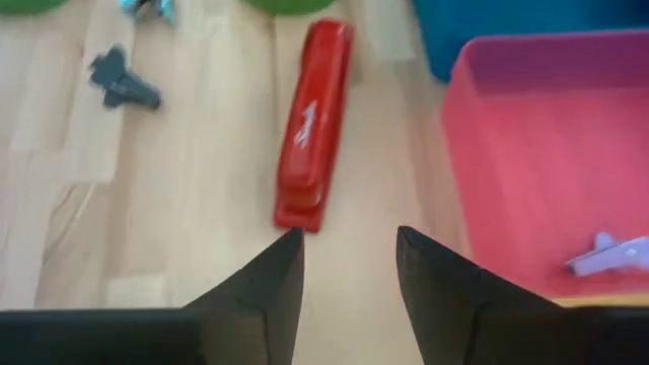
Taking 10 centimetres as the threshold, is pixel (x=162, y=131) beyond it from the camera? Yes
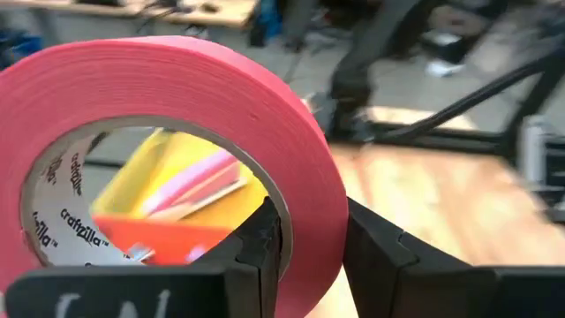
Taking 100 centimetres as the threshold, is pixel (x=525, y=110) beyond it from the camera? No
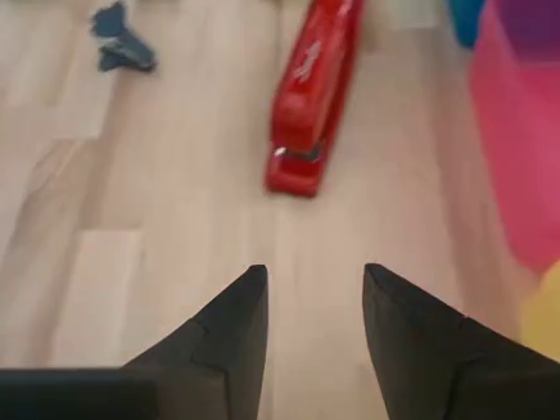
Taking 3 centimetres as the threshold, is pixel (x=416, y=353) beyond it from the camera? Yes
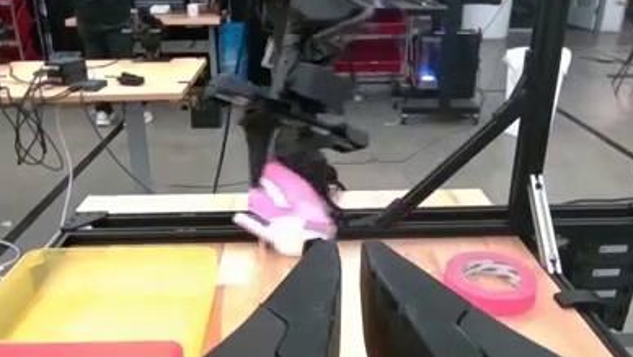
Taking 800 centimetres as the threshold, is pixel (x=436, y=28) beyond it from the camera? No
